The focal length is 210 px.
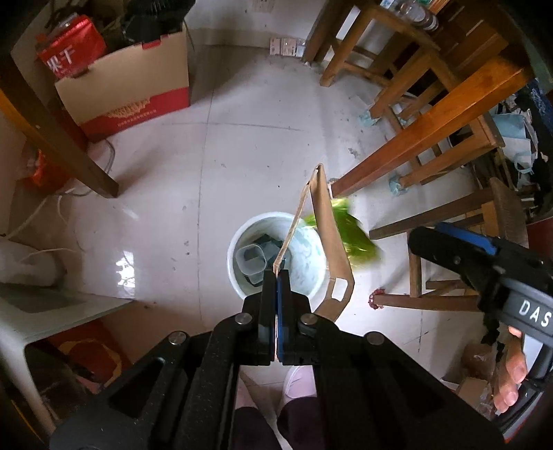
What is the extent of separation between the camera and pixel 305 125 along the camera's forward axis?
2.141 ft

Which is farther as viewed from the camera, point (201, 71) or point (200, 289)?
point (201, 71)

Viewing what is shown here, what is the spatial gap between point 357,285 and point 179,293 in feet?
1.62

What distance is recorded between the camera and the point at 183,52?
1.149 ft

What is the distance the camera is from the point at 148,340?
1.332ft

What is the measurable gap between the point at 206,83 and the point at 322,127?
0.44 m

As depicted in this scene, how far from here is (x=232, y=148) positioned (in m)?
0.57

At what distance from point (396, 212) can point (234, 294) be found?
1.981 feet

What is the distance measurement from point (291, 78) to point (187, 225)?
0.67m

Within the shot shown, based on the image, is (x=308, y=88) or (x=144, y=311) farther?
(x=308, y=88)

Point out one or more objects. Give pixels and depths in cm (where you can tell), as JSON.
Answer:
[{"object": "tiled floor", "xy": [242, 155], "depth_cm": 57.4}, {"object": "white bin", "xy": [238, 243], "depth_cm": 37.7}, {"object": "open red-and-tan carton", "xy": [131, 90], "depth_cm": 37.6}, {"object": "flattened cardboard box", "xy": [327, 238], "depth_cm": 13.0}, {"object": "clear plastic tub", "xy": [250, 260]}]

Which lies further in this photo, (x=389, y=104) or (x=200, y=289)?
(x=389, y=104)

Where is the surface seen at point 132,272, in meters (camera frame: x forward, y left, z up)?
(0.435, 0.362, -0.123)

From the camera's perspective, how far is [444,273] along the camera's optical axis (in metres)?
0.70

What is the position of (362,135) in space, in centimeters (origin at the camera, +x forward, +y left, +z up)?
(71.3, -32.5, 33.1)

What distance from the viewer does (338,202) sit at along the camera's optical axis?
2.025 feet

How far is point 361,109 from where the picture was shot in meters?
0.75

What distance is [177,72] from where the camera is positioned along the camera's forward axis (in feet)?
1.33
